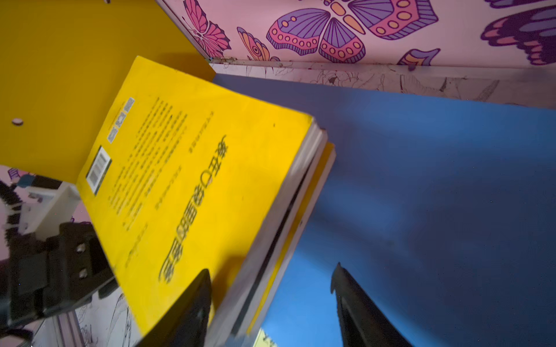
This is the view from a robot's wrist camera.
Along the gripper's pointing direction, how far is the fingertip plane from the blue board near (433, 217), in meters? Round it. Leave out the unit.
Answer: 0.03
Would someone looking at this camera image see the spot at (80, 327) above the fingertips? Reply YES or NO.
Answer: NO
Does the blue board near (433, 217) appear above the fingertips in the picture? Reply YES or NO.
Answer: YES
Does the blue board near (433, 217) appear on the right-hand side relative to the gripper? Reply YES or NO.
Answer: YES
